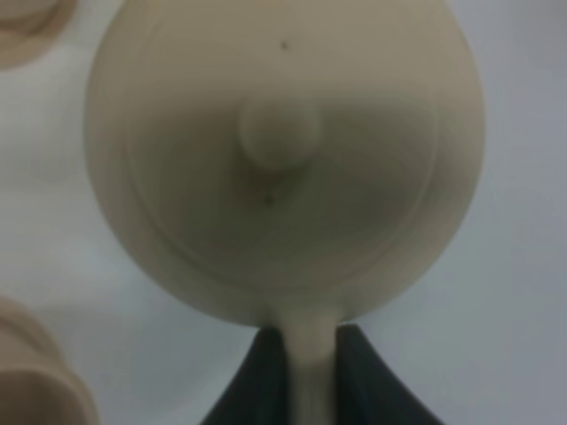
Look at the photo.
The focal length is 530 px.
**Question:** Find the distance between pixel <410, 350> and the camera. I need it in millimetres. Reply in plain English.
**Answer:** The depth of pixel <410, 350> is 277mm.

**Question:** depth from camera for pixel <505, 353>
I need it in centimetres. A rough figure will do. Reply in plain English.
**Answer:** Pixel <505, 353> is at a depth of 26cm.

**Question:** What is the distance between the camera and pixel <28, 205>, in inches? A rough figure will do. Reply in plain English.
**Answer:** The z-distance from the camera to pixel <28, 205> is 7in.

